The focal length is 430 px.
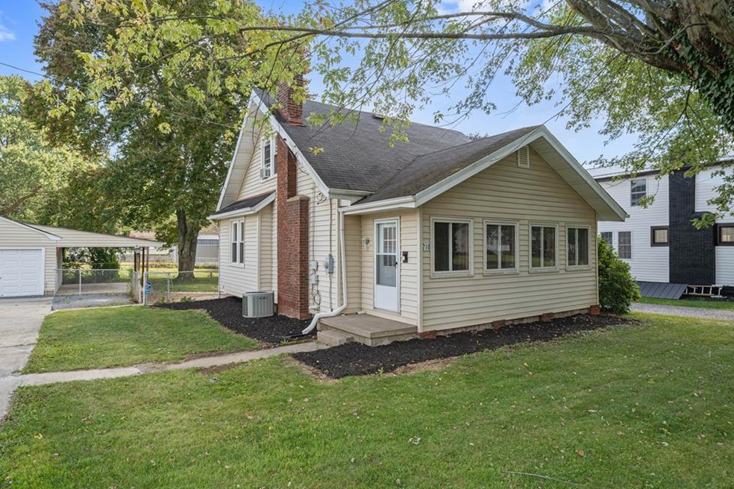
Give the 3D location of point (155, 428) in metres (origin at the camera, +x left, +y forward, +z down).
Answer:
(2.26, 4.62, 1.97)

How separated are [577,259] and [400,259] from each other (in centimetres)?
583

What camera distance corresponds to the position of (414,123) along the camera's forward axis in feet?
54.6

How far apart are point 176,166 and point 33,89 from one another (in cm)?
1918

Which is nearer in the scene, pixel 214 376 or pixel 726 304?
pixel 214 376

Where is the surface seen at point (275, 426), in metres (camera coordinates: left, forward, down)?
(0.98, 4.64, 1.97)

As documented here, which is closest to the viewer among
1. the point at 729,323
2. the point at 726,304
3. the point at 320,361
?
the point at 320,361

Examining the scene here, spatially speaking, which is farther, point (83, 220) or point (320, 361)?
point (83, 220)

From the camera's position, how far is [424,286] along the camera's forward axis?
8.61m

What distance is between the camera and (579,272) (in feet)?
38.7

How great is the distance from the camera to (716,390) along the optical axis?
5810 mm

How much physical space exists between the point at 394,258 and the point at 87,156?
24.6 metres

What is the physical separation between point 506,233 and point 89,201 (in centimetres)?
2430

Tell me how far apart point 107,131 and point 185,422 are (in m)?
23.8

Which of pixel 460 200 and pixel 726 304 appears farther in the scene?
pixel 726 304

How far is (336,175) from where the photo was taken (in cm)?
1014

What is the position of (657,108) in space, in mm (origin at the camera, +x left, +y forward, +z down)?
(-6500, 9486, -3044)

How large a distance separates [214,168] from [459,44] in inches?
801

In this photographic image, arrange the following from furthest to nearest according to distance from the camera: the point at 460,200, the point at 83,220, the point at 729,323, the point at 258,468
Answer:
the point at 83,220 > the point at 729,323 > the point at 460,200 > the point at 258,468

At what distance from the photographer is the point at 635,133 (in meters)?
9.95

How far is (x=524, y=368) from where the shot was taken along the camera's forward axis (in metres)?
6.82

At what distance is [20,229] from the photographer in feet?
60.1

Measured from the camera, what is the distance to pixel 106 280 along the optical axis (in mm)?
24036
